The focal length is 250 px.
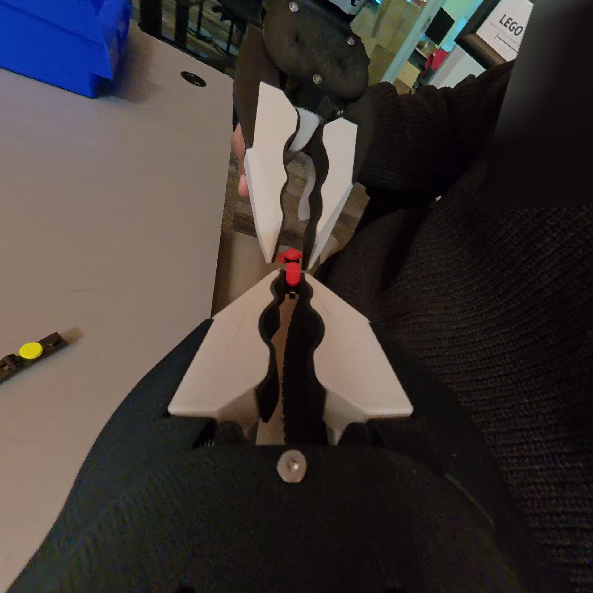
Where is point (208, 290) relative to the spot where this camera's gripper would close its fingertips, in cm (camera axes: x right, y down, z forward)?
(-6.9, 1.0, 4.3)

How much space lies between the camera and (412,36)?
2.66 meters

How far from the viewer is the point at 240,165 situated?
190 millimetres

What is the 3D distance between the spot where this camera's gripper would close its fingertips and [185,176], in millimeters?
182

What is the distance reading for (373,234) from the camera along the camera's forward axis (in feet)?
0.89

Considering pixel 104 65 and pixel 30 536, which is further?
pixel 104 65

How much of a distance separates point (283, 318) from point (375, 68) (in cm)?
448.8

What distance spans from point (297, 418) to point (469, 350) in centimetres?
12.1

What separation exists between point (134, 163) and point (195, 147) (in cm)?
7.8

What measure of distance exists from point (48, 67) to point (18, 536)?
1.125 ft

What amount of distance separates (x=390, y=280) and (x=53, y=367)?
0.766ft

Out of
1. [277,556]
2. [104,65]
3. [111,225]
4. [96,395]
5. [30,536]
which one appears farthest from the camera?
[104,65]

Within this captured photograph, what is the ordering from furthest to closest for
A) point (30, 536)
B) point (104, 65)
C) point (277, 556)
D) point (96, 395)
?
point (104, 65) > point (96, 395) > point (30, 536) > point (277, 556)

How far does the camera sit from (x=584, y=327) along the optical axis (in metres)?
0.12

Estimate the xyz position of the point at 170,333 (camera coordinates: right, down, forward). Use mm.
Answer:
(-85, 25, 167)

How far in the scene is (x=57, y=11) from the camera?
19.3 centimetres

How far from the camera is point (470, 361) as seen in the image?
0.15m

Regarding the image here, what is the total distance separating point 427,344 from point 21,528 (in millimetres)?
218

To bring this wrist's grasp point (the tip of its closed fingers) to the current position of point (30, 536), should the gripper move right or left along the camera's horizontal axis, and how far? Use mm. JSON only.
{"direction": "left", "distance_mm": 109}

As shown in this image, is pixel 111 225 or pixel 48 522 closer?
pixel 48 522

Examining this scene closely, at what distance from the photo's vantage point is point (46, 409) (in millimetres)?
123

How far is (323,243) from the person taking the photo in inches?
6.29

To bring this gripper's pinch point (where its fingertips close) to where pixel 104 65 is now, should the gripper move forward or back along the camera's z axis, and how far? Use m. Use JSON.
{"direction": "forward", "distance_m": 0.074}

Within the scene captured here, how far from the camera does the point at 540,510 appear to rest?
4.38 inches

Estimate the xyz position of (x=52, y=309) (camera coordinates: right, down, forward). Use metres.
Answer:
(-0.142, 0.008, 0.145)

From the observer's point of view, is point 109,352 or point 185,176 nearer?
point 109,352

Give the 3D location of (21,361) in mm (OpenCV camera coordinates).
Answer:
(-133, 32, 121)
